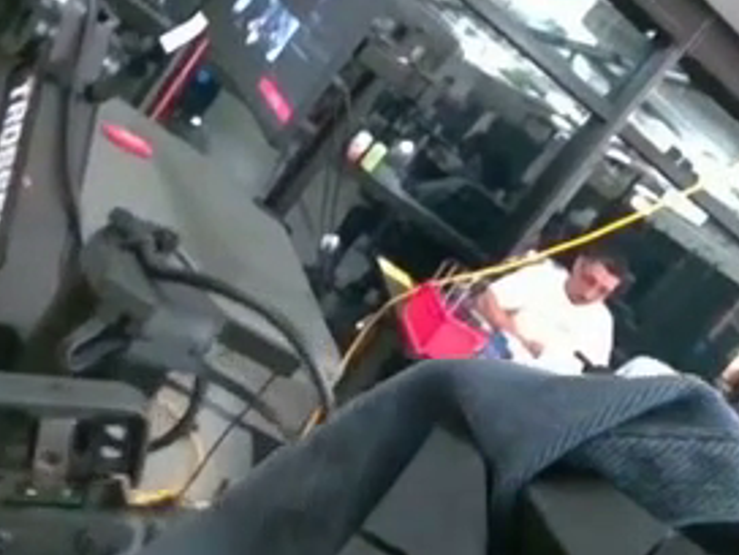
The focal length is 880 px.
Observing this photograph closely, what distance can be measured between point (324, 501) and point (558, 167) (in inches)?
147.26

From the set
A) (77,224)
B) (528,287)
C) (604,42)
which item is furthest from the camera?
(604,42)

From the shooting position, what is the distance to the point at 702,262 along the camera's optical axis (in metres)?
3.95

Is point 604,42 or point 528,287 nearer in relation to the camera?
point 528,287

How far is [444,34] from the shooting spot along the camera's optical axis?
11.668 ft

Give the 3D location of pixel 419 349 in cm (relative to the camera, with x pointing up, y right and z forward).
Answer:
(-18.5, 13.3, 224.7)

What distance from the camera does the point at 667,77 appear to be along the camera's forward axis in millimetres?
3661

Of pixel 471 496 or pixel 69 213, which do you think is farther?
pixel 69 213

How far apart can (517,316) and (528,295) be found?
1.126 feet

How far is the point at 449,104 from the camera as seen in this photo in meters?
3.62

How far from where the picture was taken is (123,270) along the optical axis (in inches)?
14.35

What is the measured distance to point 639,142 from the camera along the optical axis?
146.76 inches

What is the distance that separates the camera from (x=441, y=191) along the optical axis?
3.71 meters

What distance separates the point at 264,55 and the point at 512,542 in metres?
1.11

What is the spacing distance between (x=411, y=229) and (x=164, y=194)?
8.010 feet

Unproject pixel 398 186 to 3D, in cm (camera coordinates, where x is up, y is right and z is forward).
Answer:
(37.2, 12.5, 363.3)

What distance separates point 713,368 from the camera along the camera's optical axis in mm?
4113

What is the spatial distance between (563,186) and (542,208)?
0.425ft

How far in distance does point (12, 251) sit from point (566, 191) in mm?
3462

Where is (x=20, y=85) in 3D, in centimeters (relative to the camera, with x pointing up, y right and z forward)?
(9.8, -17.8, 46.3)

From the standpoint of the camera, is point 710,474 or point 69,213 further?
point 69,213

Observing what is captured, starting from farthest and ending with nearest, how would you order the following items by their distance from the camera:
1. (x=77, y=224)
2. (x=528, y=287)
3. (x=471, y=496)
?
(x=528, y=287) > (x=77, y=224) > (x=471, y=496)

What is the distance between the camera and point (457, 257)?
3.69m
